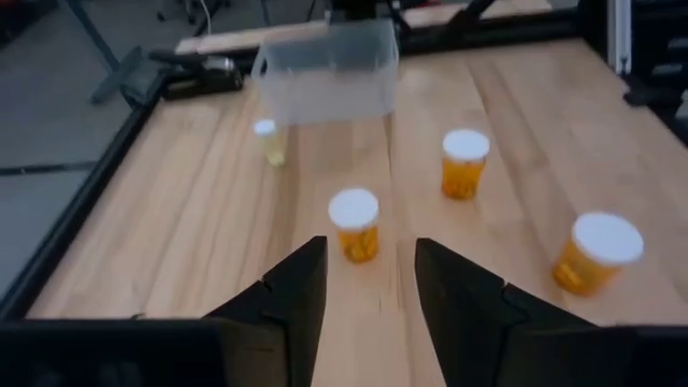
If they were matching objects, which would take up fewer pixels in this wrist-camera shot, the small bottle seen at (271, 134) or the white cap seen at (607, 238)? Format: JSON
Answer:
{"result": "the small bottle"}
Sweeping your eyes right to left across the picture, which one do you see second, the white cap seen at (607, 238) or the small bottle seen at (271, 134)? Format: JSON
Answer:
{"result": "the small bottle"}
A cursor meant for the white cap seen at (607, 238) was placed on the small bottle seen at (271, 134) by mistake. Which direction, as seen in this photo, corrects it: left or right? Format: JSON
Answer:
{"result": "right"}
